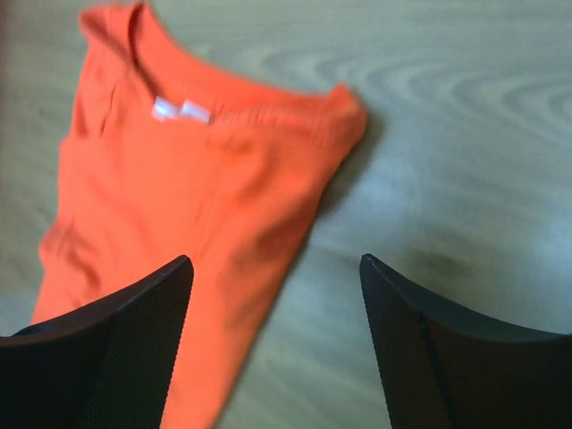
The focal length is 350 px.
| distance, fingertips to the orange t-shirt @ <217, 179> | 0.084 meters |
